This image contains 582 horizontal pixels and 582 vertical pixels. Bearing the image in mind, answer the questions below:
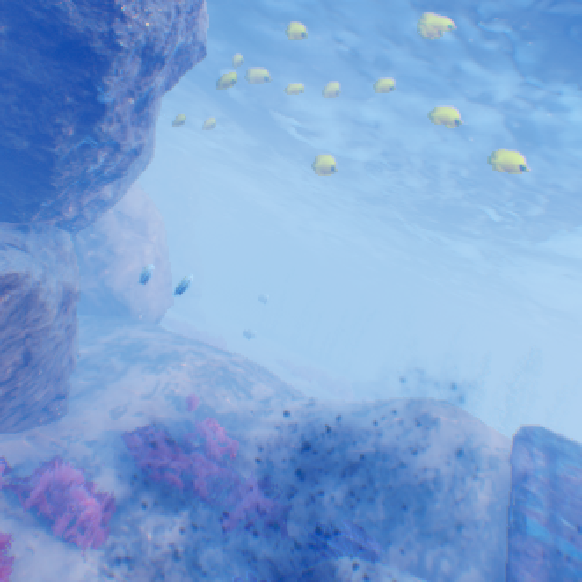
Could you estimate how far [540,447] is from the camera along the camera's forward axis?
979cm

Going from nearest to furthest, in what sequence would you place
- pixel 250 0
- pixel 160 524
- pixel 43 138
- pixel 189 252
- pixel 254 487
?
pixel 43 138
pixel 160 524
pixel 254 487
pixel 250 0
pixel 189 252

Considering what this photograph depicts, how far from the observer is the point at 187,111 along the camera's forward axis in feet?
112

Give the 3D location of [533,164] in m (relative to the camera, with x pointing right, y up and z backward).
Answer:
(9.40, 5.04, -21.74)

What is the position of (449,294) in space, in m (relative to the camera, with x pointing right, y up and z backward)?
(19.86, 0.12, -72.80)

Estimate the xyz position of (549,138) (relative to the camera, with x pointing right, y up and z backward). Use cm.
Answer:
(880, 533, -1900)

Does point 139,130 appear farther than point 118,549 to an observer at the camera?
Yes

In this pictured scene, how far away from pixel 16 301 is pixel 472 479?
9030mm

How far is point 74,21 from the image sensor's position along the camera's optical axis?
7917mm

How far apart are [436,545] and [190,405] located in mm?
5812

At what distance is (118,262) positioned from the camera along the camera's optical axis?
761 inches

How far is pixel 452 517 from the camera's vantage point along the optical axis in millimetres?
11309

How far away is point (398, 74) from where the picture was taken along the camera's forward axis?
1850cm

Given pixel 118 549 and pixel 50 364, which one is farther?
pixel 50 364

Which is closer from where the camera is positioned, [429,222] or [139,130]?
[139,130]

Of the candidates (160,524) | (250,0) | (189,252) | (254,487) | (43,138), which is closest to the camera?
(43,138)

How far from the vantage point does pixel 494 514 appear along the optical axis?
37.0 ft

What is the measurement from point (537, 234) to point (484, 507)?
912 inches

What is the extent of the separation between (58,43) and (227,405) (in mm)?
8975

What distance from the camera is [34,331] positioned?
29.1ft

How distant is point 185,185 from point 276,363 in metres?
18.5

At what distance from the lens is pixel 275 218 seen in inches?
2694

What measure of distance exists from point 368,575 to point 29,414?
22.1 ft
